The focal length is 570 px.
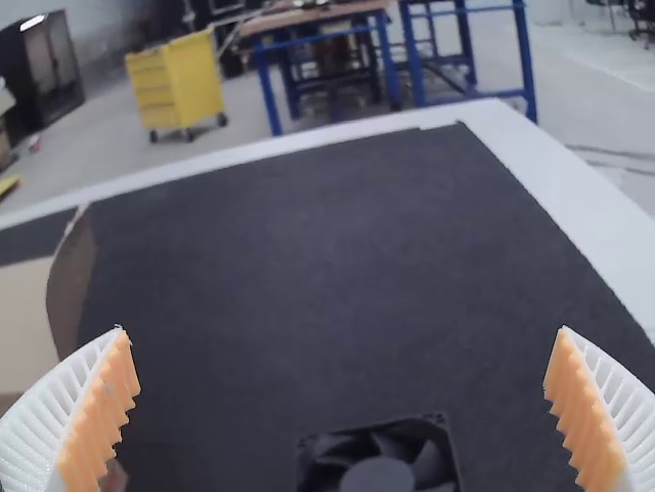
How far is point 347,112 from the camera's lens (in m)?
3.298

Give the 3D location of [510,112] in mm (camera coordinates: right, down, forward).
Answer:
(334, -280, 1003)

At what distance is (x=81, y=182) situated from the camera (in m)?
3.366

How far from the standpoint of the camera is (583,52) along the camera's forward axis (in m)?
4.175

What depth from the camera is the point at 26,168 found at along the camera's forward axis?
431.1 cm

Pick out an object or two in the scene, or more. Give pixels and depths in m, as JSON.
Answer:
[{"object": "cooling fan", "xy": [379, 460], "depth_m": 0.307}]

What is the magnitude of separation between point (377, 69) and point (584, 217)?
119.72 inches

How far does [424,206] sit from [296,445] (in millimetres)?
392

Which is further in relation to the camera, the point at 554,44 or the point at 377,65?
the point at 554,44

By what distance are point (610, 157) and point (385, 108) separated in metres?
1.394

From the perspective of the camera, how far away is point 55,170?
12.858ft

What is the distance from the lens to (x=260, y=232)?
71.6 cm

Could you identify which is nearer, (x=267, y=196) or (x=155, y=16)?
(x=267, y=196)

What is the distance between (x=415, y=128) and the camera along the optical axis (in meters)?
0.997

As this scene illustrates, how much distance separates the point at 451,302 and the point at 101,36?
607.2cm

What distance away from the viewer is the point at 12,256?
0.871 meters

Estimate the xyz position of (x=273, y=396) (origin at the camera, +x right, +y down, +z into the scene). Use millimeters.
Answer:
(-48, 107, 425)
